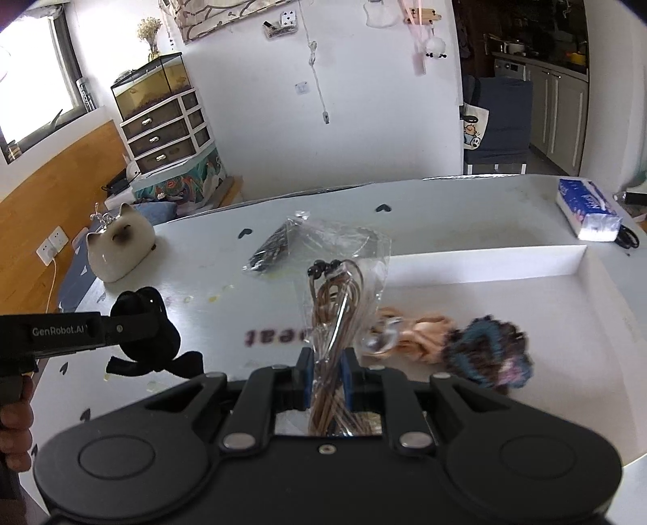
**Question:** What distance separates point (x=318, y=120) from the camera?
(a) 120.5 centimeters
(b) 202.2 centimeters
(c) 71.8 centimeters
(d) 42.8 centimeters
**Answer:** a

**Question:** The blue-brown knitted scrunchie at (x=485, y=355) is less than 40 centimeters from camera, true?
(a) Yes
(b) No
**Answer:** a

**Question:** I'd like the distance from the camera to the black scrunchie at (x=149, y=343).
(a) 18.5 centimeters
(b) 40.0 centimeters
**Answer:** a

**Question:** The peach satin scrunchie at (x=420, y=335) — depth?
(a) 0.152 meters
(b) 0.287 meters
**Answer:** b

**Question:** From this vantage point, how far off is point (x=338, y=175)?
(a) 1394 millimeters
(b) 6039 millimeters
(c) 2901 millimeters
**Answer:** a

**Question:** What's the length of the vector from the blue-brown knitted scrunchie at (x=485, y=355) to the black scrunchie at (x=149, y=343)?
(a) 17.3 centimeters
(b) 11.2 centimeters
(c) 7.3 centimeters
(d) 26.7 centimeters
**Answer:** d

